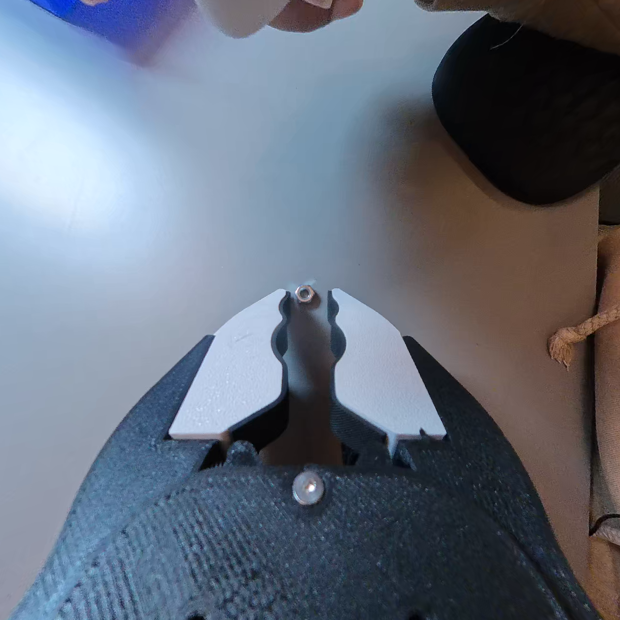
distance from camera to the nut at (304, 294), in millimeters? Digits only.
148

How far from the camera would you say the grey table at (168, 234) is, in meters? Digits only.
0.15

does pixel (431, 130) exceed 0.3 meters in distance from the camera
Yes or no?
no

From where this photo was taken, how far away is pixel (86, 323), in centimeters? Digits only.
14

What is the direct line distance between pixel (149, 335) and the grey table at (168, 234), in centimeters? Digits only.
6

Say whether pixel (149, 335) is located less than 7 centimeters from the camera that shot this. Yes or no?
no

